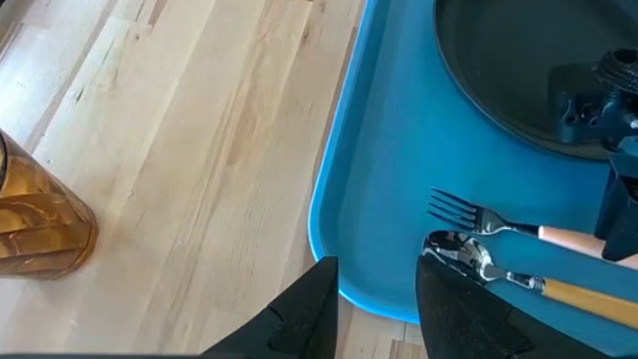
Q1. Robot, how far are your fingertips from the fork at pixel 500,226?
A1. ~9.4 inches

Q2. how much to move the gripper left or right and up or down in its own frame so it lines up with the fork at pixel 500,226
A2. 4.5 inches to the right; 2.7 inches down

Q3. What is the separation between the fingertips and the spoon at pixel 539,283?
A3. ~9.3 inches

